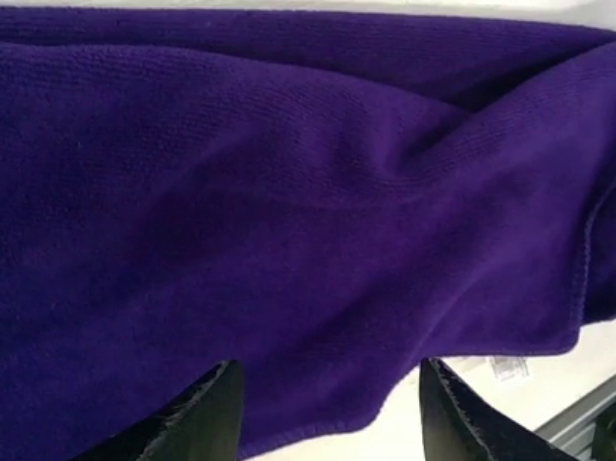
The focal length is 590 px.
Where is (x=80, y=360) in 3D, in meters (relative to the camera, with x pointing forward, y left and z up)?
(0.175, 0.065, -0.038)

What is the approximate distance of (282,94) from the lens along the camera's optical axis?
0.159 metres

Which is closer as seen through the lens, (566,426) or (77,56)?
(77,56)

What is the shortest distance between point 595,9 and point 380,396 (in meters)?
0.178

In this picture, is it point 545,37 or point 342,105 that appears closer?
point 342,105

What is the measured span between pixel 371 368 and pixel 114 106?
5.09 inches

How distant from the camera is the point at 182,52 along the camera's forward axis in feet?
0.473

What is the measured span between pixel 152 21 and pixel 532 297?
19.8 cm

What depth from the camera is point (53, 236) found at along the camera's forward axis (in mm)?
150

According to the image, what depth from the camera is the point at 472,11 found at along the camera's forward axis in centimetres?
20.6

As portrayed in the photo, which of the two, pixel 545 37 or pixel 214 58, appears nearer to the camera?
pixel 214 58

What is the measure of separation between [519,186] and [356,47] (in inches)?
3.75

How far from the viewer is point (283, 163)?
16.8cm

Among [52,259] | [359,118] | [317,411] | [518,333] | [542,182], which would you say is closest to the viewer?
[52,259]

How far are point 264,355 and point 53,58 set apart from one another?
0.117m

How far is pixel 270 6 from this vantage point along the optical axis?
0.173 metres

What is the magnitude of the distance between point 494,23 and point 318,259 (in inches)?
4.01

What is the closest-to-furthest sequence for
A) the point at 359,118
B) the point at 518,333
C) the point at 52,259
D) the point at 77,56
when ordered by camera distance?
the point at 77,56 → the point at 52,259 → the point at 359,118 → the point at 518,333

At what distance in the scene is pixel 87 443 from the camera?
184 mm

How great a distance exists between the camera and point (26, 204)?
142 mm

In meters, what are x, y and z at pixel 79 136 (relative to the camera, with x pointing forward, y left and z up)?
(0.140, 0.051, 0.021)

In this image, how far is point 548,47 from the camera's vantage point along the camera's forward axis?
217 millimetres

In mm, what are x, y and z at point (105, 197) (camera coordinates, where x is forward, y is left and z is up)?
(150, 49, 8)
